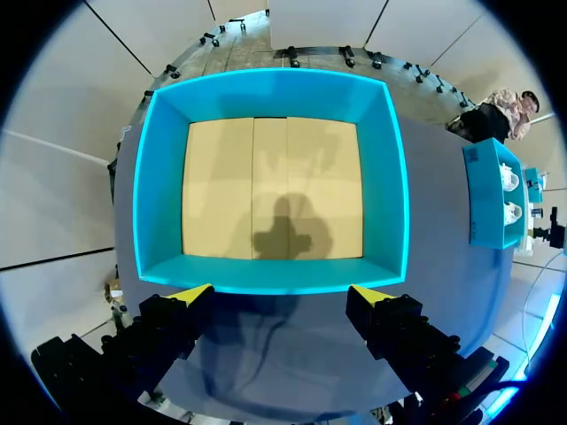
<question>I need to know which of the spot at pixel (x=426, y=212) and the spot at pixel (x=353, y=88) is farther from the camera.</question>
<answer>the spot at pixel (x=426, y=212)</answer>
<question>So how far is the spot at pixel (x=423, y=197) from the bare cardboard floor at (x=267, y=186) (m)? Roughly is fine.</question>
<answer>0.36 m</answer>
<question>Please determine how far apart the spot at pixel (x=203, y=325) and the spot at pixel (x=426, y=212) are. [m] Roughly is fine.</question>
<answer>0.47 m</answer>
